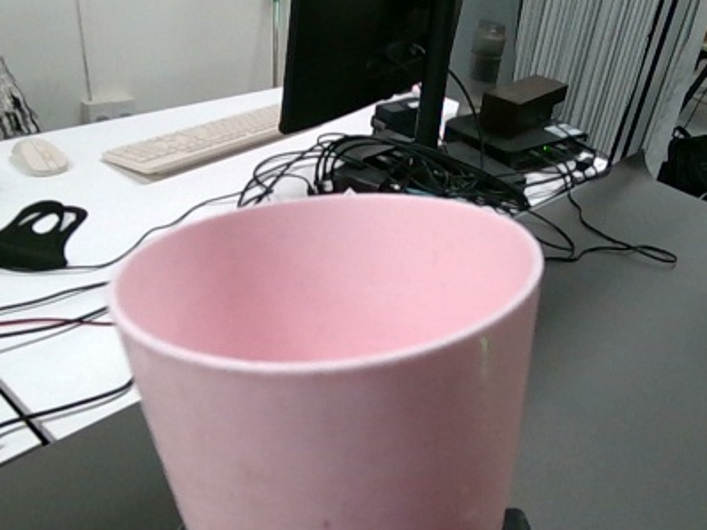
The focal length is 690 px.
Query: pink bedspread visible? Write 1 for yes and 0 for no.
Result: 0
Query: Find the cup. Give the pixel, then the depth in millimetres.
Result: column 335, row 431, 85 mm
Query: Depth of point column 197, row 73 from the viewer?
Result: About 2599 mm
